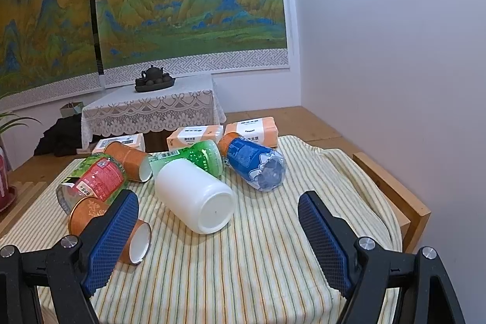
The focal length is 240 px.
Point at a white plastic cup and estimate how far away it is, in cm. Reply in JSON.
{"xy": [199, 199], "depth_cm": 26.2}
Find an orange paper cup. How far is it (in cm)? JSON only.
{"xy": [134, 161], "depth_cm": 40.6}
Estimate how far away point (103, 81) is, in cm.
178.5
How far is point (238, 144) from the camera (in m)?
0.40
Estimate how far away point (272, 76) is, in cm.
183.5
